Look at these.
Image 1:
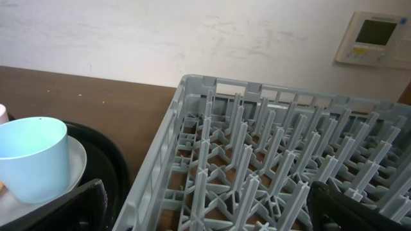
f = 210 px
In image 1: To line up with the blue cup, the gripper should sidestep left.
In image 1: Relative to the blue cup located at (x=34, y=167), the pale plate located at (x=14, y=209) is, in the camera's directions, 5.0 cm left, 5.6 cm down and 3.3 cm forward.
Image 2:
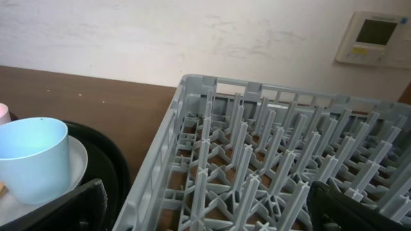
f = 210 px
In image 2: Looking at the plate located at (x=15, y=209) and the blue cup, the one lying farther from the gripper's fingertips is the plate.
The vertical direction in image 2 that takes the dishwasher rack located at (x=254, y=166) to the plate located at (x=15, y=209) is down.
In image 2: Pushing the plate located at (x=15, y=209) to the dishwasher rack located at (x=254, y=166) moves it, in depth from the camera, farther
